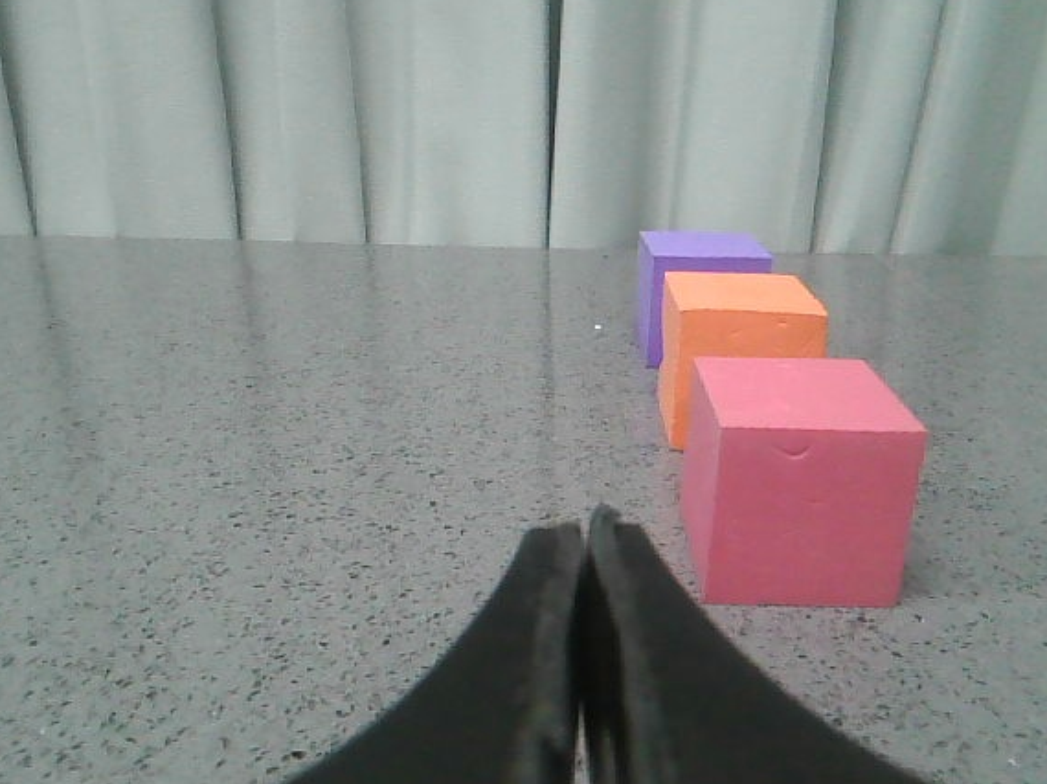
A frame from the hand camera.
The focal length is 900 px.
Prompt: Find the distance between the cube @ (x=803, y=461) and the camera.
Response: 26.1 centimeters

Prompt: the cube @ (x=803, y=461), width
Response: 7.7 centimeters

